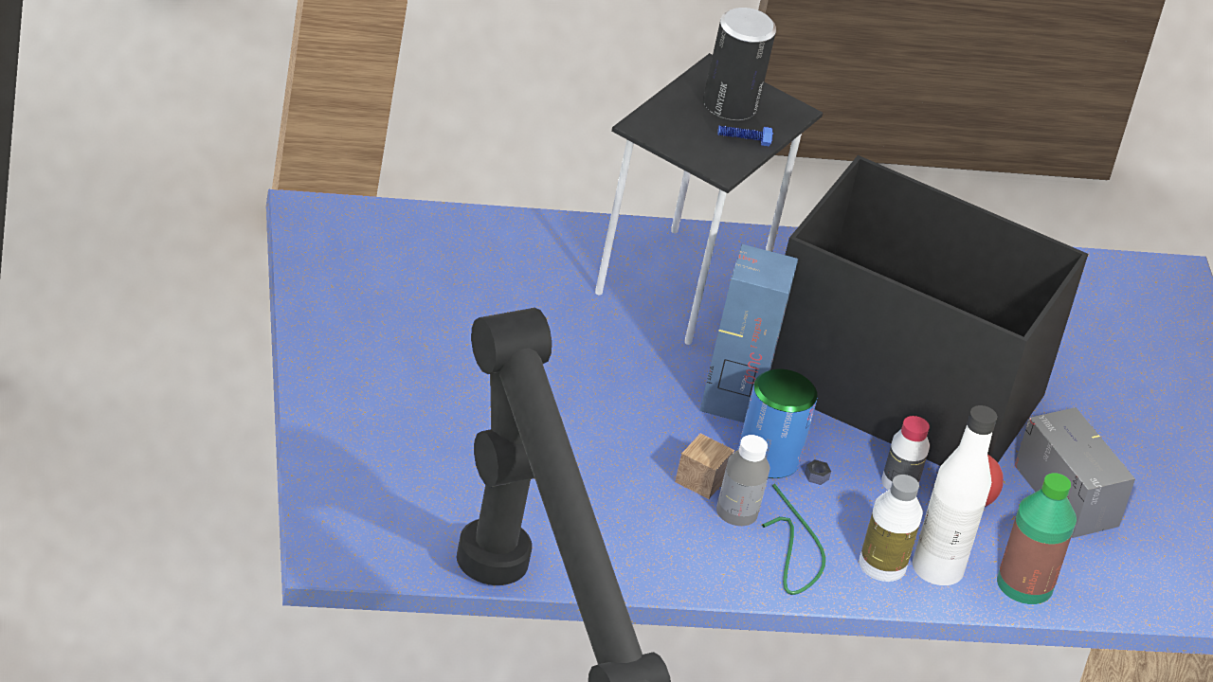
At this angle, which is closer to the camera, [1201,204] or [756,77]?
[756,77]

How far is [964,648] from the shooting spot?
5552 mm

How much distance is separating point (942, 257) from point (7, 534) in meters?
1.553

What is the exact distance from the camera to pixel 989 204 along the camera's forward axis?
6.403 m

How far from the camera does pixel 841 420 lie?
450.7 cm

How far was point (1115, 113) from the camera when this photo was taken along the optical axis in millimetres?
6414

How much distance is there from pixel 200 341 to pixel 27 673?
766 mm

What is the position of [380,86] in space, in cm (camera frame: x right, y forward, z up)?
(-34.6, 585.3, 38.9)

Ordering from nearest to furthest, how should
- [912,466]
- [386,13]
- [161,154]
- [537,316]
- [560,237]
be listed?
[537,316] < [912,466] < [560,237] < [386,13] < [161,154]

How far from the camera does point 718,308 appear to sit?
4.634 metres

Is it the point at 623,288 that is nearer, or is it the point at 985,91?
the point at 623,288

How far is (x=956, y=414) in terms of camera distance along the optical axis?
4423mm

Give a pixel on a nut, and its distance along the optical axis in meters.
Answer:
(821, 474), 4.407 meters

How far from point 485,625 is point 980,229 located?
1.220 m

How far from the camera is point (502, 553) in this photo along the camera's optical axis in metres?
4.183

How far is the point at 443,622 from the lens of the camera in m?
5.415

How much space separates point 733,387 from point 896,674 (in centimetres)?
115.3

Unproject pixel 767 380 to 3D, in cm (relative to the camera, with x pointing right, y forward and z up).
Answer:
(18.3, 436.9, -4.5)
